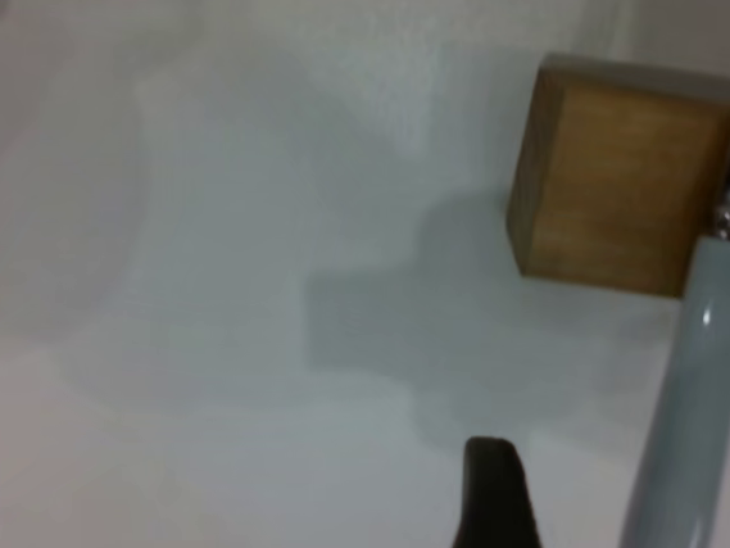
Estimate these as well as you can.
Of the surface at (184, 490) and the surface at (466, 14), is the latter farther from the camera? Reply YES or NO.

NO

Of the surface at (104, 62) and the surface at (336, 467), is the latter farther from the camera? Reply YES or NO.

YES

how far apart the surface at (466, 14) and the surface at (336, 467)

10.9 centimeters

Where along the depth axis is the surface at (327, 8), counting from the camera?

15.5 centimeters

Tell me the distance between the surface at (394, 245) and the surface at (470, 342).

2.9 centimeters

Give an estimate of the distance between the surface at (184, 490) and the surface at (104, 62).

10.5 centimeters

How far off is the surface at (394, 245) from whoever took this picture?

17.3 centimeters

From where this photo was taken, how far away is the surface at (470, 342)?

17.9 centimeters

